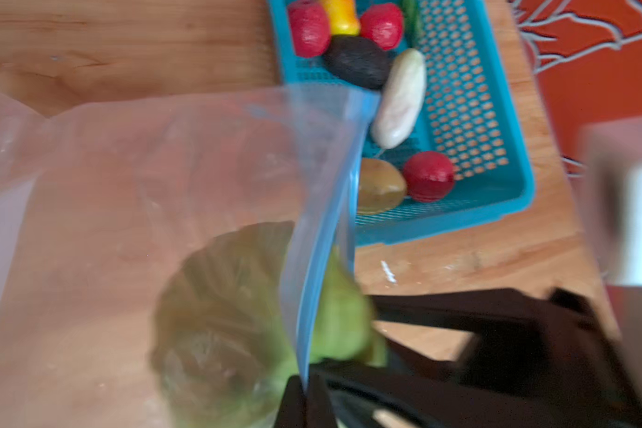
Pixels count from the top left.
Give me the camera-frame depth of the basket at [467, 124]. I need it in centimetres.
about 38.7 centimetres
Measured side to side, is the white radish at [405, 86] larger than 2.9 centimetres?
yes
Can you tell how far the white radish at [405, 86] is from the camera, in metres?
about 0.381 metres
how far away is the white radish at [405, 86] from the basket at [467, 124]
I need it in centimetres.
about 9.0 centimetres
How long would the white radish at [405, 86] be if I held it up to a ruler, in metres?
about 0.126 metres
